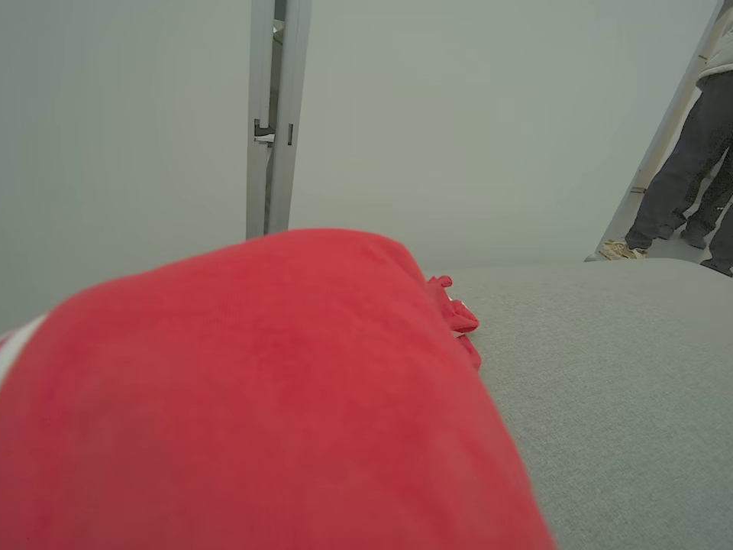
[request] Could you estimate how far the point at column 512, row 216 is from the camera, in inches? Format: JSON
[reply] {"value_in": 35.3}
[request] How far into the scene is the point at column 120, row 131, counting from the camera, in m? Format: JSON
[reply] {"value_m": 0.504}
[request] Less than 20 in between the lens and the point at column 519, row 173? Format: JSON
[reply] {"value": false}
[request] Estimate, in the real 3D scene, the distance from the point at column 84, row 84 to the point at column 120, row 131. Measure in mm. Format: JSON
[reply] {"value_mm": 70}
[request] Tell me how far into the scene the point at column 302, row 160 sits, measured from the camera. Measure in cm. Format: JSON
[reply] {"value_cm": 64.5}
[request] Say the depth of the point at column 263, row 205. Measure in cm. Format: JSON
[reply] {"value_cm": 65.5}
